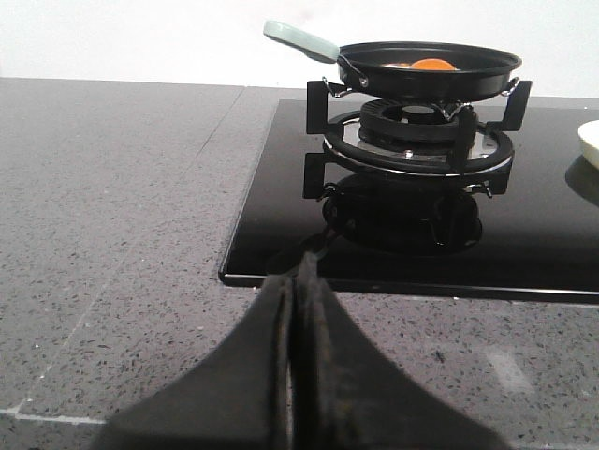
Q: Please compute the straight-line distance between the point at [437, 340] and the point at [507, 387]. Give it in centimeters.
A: 3.5 centimeters.
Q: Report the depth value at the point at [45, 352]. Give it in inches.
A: 8.0 inches.
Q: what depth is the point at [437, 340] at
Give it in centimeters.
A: 21.7 centimeters.
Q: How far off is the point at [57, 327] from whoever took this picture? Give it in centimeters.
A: 21.9 centimeters.
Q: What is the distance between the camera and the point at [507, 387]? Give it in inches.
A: 7.6 inches.
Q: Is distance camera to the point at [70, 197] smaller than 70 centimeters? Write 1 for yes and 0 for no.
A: 1
